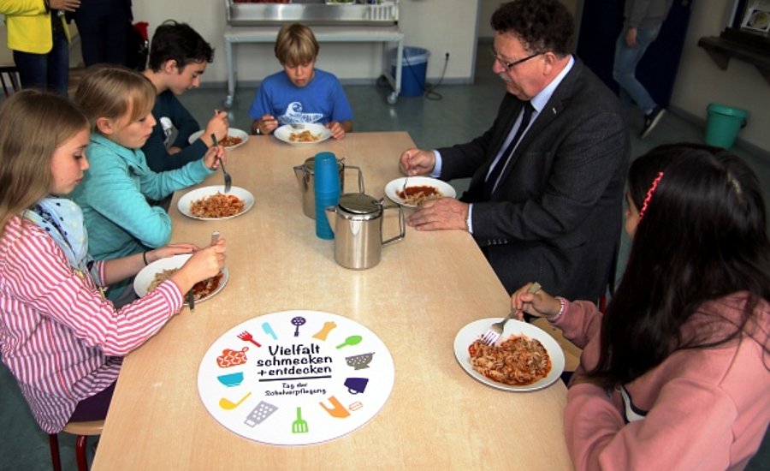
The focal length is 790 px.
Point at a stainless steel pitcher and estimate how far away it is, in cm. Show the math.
Location: (360, 229)
Edge pixels: (358, 269), (363, 193)
Size in the image = sqrt((363 - 358)^2 + (269 - 193)^2) = 76 px
Physical size: about 18.4 cm
Depth = focal length * physical size / size in the image = 790 * 18.4 / 76 = 191.3 cm
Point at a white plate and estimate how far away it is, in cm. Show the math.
Location: (508, 330)
Edge pixels: (454, 340), (563, 361)
Size in the image = sqrt((563 - 454)^2 + (361 - 340)^2) = 111 px
Physical size: about 24.0 cm
Depth = focal length * physical size / size in the image = 790 * 24.0 / 111 = 170.8 cm
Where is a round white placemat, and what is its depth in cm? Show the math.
Location: (295, 377)
Edge pixels: (198, 384), (394, 372)
Size in the image = sqrt((394 - 198)^2 + (384 - 372)^2) = 196 px
Physical size: about 39.9 cm
Depth = focal length * physical size / size in the image = 790 * 39.9 / 196 = 160.8 cm
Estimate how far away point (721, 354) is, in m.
1.344
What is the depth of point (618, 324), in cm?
151.2
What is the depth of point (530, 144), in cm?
229.2
